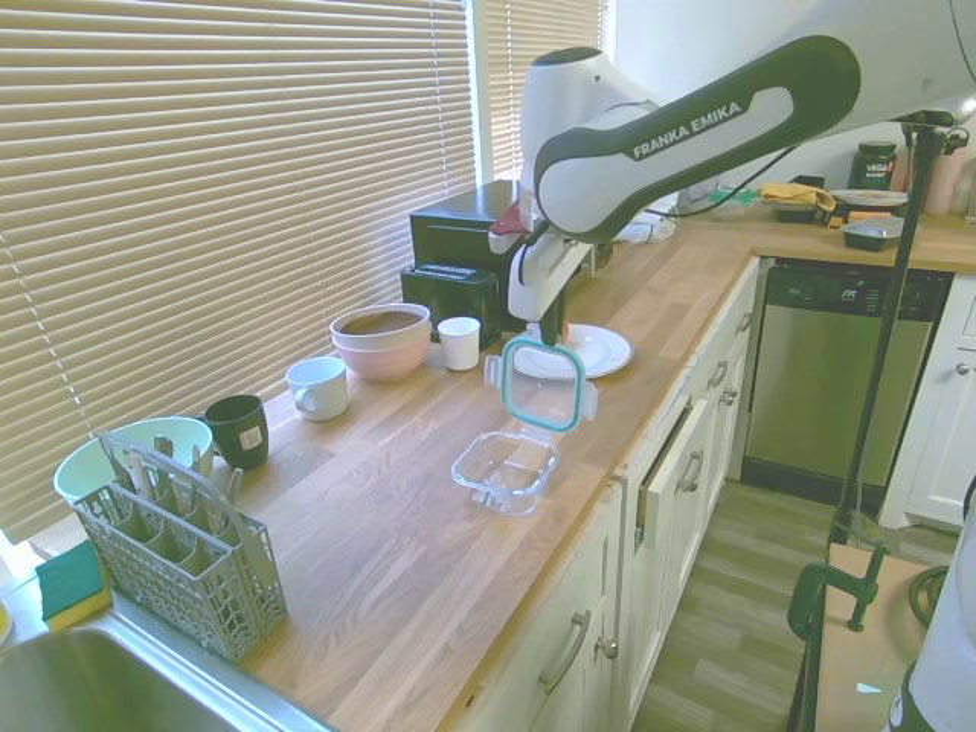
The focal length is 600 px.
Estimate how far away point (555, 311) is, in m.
0.745
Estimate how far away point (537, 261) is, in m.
0.629
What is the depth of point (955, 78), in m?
0.373
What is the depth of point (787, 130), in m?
0.403
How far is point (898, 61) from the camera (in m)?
0.373
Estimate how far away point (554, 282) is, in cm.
68.2
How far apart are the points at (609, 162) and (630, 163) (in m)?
0.017
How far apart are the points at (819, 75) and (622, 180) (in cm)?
14.6
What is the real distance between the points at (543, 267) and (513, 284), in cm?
3.8
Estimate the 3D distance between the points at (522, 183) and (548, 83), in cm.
11.2
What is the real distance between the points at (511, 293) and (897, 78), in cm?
37.5
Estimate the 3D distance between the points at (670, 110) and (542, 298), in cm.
25.9
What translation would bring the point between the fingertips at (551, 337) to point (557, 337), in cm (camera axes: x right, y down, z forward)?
0.6, 0.1, -1.5
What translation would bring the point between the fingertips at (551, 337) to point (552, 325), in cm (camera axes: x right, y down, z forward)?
-0.1, -1.4, -3.1
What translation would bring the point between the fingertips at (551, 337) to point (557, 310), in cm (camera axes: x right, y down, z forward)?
0.2, -3.2, -5.1
